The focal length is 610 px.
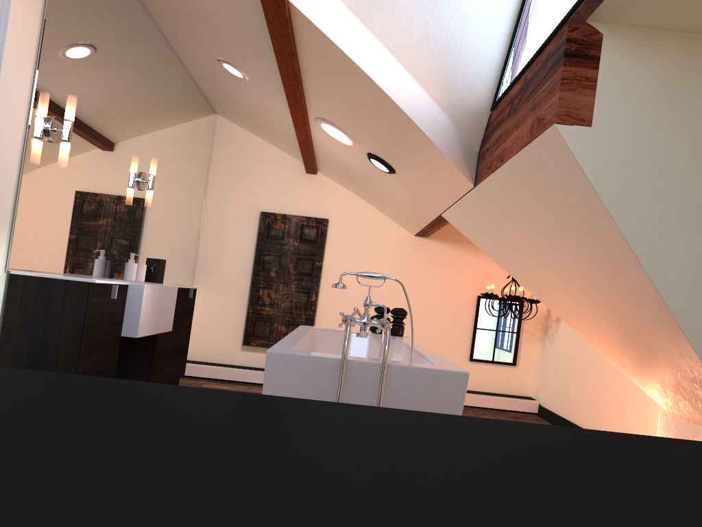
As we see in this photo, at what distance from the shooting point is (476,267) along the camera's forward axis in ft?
19.2

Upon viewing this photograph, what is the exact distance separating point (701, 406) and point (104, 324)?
2.48m

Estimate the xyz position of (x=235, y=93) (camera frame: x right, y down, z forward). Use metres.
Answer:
(-0.89, -1.49, 4.66)

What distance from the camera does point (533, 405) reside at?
18.4ft

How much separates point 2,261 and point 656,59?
2.63 metres

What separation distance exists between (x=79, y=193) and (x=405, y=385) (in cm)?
198

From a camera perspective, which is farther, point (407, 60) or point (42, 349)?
point (407, 60)

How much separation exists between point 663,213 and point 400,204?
2.98 m

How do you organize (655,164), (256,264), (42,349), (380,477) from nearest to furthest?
(380,477)
(655,164)
(42,349)
(256,264)

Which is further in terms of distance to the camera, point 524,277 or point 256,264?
point 256,264

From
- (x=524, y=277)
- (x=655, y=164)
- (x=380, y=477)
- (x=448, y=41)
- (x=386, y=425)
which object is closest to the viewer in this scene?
(x=380, y=477)

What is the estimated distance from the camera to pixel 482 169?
123 inches

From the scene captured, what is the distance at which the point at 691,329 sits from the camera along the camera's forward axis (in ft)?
6.70

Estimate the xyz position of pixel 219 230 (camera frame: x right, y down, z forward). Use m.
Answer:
(-1.26, -0.55, 5.81)

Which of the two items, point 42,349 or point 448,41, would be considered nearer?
point 42,349

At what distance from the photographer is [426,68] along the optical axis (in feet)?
9.61

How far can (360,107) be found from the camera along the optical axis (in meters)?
3.28

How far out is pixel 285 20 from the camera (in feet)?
8.60

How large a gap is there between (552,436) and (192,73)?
4.73 meters

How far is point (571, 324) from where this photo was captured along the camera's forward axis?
3.05 meters

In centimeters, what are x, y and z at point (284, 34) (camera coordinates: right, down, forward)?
(-30, -115, 277)

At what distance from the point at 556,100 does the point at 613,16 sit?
321 mm

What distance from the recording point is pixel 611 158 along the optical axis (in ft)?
6.74
